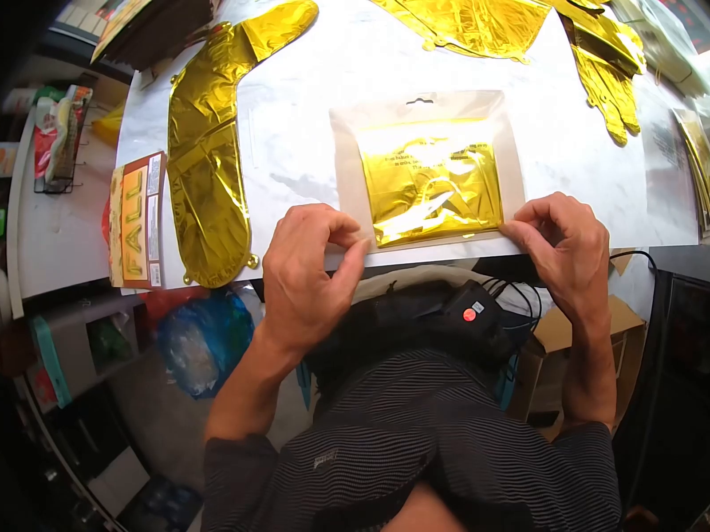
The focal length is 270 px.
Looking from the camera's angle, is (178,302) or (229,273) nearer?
(229,273)

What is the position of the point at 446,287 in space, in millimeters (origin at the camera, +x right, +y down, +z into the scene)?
(165, 38, 474)

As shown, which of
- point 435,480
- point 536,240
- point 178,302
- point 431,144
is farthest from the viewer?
point 178,302

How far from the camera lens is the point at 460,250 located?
259 millimetres

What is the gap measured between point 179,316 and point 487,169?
96.3 cm

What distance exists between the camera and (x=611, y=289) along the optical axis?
0.64 metres

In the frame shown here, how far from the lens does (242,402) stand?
0.25 metres

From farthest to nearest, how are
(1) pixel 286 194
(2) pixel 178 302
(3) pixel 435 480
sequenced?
(2) pixel 178 302
(1) pixel 286 194
(3) pixel 435 480

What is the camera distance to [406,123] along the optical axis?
24.6 cm

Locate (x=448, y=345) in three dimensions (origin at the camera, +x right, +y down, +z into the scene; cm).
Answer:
(14.6, 12.4, 39.9)

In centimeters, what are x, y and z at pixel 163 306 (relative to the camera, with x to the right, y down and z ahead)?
(-65.9, 12.6, 76.1)

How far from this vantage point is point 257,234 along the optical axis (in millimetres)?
291

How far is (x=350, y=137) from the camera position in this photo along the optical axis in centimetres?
26.0

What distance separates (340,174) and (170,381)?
100.1 cm

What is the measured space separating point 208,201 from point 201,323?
66.2 centimetres

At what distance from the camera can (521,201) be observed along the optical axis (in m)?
0.24

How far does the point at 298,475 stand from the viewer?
20.8 cm

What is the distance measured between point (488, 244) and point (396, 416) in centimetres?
21.2

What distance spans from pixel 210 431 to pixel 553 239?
18.46 inches

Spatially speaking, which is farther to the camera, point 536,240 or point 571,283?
point 536,240

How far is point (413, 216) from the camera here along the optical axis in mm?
257

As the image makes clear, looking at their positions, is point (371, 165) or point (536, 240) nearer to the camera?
point (536, 240)

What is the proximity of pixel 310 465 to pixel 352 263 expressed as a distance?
20.9 cm
